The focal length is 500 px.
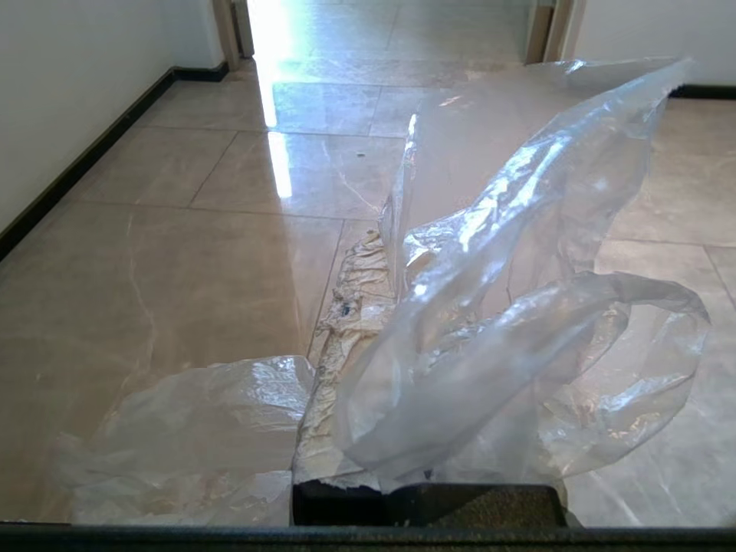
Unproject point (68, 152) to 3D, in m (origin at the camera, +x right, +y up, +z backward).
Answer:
(-0.811, 0.335, -1.319)

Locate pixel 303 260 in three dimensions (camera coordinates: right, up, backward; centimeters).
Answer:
(-14.4, 3.4, -110.3)

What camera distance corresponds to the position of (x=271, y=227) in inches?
46.75

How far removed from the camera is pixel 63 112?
4.223 ft

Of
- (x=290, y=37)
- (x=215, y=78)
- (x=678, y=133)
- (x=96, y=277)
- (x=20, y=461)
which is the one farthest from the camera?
(x=290, y=37)

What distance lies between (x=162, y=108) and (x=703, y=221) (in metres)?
1.63

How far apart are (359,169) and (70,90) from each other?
2.619 feet

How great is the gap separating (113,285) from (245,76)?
1.11 meters

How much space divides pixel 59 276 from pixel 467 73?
148.7cm

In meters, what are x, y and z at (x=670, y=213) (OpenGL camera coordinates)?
(0.729, 0.151, -1.213)

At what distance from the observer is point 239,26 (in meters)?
1.85

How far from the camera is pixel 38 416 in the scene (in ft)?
2.69

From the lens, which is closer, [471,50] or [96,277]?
[96,277]

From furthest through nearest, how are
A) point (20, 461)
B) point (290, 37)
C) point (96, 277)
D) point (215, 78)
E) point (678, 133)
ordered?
point (290, 37)
point (215, 78)
point (678, 133)
point (96, 277)
point (20, 461)

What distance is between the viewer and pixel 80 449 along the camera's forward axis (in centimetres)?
77.8

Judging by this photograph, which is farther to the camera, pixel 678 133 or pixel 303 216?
pixel 678 133

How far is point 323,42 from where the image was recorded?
82.80 inches

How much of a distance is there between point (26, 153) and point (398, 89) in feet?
3.75

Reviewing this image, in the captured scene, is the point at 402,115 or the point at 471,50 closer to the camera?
the point at 402,115

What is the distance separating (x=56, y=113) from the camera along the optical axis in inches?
49.71

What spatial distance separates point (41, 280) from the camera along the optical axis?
3.490 ft

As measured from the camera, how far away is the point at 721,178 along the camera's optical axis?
1.32 meters

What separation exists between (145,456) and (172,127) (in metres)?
1.14
